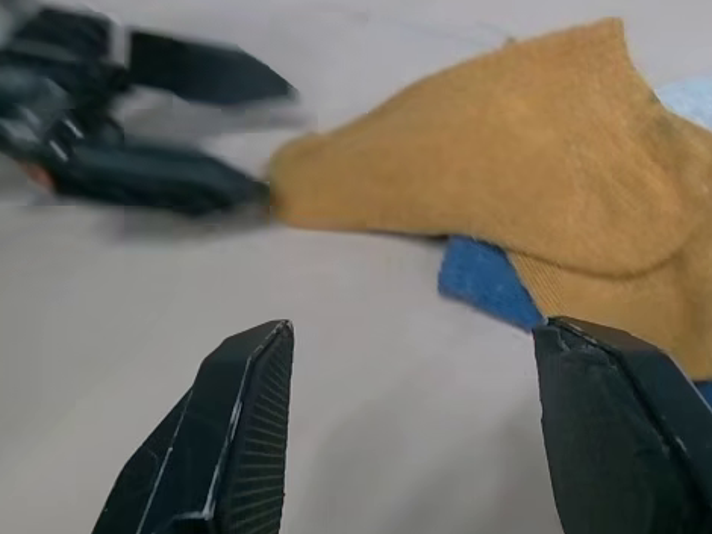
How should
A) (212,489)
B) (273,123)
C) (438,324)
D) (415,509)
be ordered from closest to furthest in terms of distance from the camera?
(212,489) → (415,509) → (438,324) → (273,123)

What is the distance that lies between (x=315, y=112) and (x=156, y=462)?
25.3 centimetres

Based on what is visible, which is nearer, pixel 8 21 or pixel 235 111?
pixel 8 21

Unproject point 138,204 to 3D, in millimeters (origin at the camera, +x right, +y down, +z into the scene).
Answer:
(-81, -23, 223)

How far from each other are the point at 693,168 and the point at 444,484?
0.434 ft

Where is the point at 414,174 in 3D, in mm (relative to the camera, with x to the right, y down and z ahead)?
(21, -33, 214)

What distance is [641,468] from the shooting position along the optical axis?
63 millimetres

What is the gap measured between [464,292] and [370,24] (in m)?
0.245

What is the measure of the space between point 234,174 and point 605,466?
179 mm

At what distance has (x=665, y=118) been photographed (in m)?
0.200

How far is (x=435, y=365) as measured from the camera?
7.04 inches

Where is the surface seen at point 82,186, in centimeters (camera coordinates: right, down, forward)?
(-10.0, -2.9, 21.8)

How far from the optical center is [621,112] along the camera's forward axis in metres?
0.200

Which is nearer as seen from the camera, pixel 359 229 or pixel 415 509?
pixel 415 509

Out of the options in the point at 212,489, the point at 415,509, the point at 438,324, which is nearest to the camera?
the point at 212,489

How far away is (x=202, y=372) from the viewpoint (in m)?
0.077

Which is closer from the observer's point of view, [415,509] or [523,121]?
[415,509]

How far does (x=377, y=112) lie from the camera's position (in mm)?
239

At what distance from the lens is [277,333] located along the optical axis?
9.3 centimetres

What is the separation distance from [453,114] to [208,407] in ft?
0.555

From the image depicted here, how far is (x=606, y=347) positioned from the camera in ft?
0.260

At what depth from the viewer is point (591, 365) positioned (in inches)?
3.04

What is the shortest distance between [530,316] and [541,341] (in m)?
0.091
